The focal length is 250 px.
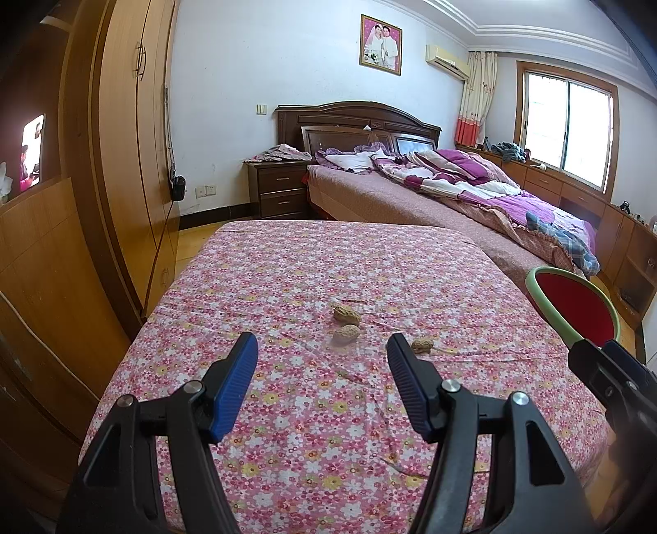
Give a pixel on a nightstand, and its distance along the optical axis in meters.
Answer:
(279, 189), 1.855 meters

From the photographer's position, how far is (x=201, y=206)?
1.93m

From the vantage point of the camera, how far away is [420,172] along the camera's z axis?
5.164 ft

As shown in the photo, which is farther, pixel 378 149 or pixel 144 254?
pixel 378 149

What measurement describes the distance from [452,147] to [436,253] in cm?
348.8

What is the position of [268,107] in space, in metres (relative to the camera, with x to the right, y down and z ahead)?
(-0.485, -1.391, 1.782)

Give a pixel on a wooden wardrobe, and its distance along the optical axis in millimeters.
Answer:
[123,164], 495 millimeters

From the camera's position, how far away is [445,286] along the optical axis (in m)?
0.35

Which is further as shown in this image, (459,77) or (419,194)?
(459,77)

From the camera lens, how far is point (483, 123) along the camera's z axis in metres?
2.63

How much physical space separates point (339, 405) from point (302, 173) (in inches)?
75.20

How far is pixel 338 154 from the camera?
204.0cm

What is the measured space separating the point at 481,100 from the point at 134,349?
4.13m

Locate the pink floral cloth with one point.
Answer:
(288,279)

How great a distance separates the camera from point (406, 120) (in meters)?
2.40

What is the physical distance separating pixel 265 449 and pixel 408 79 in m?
3.25

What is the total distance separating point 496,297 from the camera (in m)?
0.33

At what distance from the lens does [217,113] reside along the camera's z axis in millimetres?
1608

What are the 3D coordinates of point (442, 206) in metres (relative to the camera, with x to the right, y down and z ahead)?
(0.577, -0.322, 1.126)

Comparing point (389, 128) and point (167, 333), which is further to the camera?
point (389, 128)
